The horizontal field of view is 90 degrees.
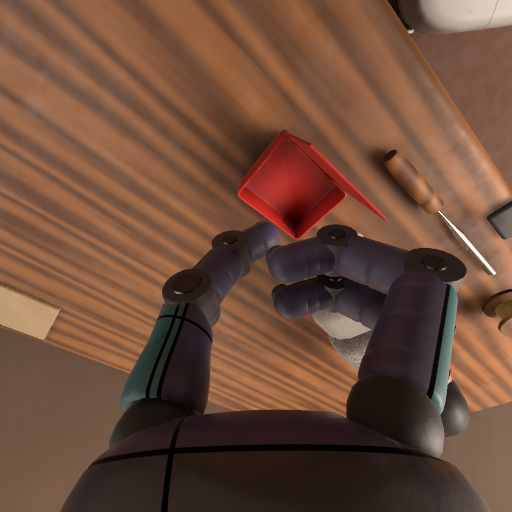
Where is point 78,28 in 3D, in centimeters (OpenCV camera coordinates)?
(-21.7, -27.8, 31.0)

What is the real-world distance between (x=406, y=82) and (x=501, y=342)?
724 mm

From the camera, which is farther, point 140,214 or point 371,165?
point 140,214

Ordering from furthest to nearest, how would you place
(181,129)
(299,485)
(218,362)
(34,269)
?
(218,362)
(34,269)
(181,129)
(299,485)

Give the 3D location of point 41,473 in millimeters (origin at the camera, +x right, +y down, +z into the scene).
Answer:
(-872, 884, 1033)

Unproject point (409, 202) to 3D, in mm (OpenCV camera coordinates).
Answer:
(264, -92, 436)

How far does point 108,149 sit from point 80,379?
138.2 cm

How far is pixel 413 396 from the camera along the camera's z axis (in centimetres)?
3.5

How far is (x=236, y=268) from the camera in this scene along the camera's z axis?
3.07 inches

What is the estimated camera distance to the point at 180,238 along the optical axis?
0.50 metres

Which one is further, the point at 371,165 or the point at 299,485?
the point at 371,165

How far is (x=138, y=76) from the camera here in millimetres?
338

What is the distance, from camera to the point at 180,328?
0.184 ft

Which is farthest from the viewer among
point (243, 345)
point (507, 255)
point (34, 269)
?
point (243, 345)

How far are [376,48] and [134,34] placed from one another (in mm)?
298

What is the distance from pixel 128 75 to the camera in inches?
13.30

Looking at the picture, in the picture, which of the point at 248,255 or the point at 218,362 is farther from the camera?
the point at 218,362

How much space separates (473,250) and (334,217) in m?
0.27

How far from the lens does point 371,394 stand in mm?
36

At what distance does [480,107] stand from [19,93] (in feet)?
4.56

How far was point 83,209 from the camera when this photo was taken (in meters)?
0.46

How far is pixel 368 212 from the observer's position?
45.0 cm

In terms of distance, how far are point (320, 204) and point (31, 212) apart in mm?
527
